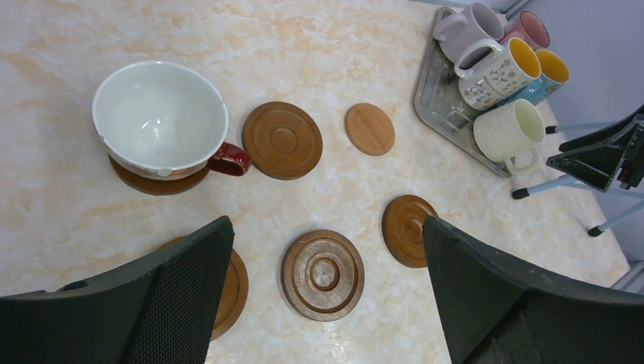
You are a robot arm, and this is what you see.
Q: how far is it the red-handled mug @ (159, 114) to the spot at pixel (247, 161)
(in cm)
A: 11.5 cm.
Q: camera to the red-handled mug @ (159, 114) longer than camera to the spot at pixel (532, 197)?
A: No.
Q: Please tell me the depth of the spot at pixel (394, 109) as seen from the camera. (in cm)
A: 56.4 cm.
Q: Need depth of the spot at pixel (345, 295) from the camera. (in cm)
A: 40.6 cm.
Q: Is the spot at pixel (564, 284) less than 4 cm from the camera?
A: No.
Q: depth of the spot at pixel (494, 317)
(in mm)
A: 85 mm.
